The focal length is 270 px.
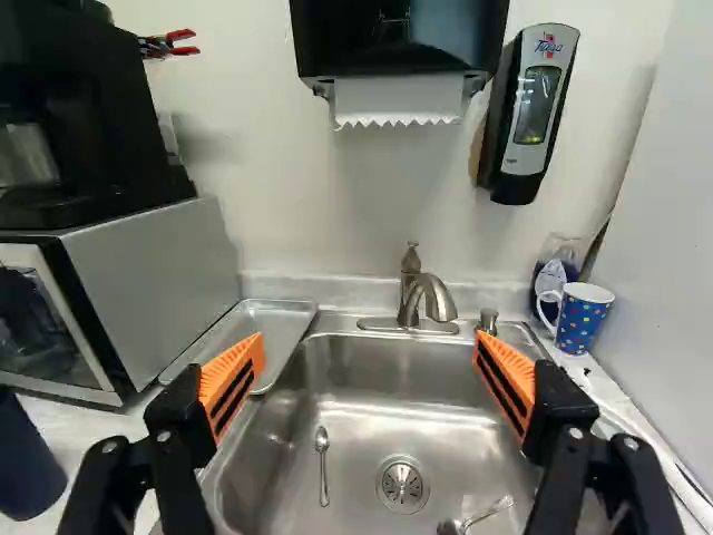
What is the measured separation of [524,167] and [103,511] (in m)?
0.61

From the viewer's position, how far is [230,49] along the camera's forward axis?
50.2 cm

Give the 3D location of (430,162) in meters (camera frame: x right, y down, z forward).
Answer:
(0.138, -0.255, 0.571)

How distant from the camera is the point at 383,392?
0.63 m

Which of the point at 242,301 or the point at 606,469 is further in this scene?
the point at 242,301

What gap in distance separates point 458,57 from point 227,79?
46.4cm

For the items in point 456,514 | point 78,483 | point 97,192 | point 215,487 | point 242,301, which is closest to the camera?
point 78,483

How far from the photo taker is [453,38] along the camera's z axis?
1.046 ft

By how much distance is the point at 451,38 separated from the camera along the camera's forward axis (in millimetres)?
319

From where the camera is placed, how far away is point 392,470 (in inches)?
21.05

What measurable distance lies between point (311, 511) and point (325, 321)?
36.7 centimetres

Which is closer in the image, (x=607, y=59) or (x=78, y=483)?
(x=78, y=483)

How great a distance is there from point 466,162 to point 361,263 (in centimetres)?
33.6

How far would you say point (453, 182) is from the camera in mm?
584

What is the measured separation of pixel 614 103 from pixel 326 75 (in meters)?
0.53

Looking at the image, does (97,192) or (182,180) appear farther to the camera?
(182,180)

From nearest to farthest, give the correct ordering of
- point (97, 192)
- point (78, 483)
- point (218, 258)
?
point (78, 483) → point (97, 192) → point (218, 258)

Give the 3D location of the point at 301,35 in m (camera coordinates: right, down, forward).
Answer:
(-0.084, -0.312, 0.330)

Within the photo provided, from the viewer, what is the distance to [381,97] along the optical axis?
373 millimetres

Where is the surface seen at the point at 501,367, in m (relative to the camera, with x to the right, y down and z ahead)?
(0.071, 0.047, 0.138)

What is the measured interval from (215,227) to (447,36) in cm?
54.7

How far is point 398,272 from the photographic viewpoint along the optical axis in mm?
688

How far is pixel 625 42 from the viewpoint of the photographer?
1.399ft
